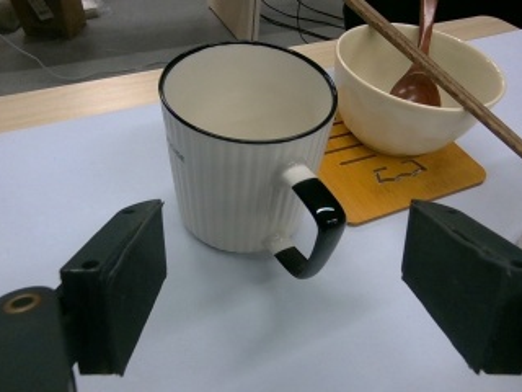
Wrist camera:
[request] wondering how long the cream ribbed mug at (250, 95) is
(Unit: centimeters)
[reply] 12 cm end to end.
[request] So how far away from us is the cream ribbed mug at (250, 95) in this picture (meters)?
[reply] 0.22 m or so.
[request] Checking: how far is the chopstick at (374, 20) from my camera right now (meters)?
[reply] 0.28 m or so.
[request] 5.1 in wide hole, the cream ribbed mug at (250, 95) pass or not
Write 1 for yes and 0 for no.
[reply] 1
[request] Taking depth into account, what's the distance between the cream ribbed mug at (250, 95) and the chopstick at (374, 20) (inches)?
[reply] They're about 6 in apart.
